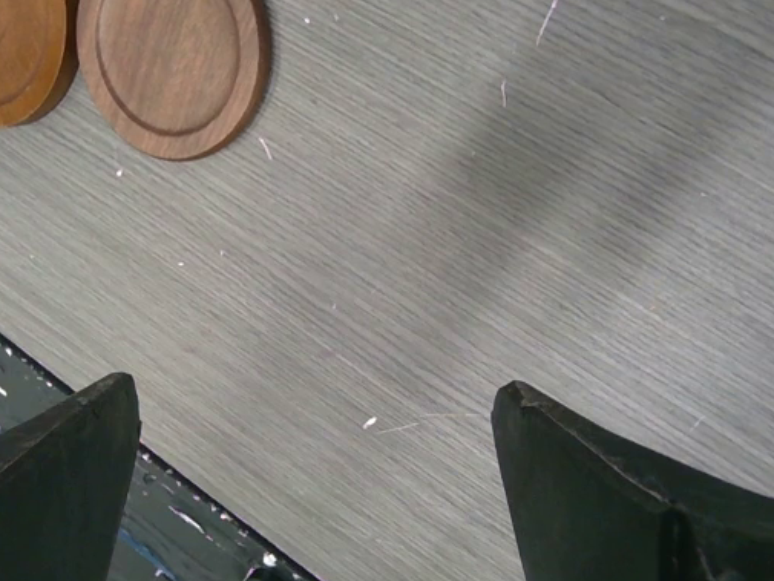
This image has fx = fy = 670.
From the wrist camera view, how far is the ringed coaster at column 175, row 51 from the fingertips? Answer in cm. Format: JSON
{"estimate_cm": 17.8}
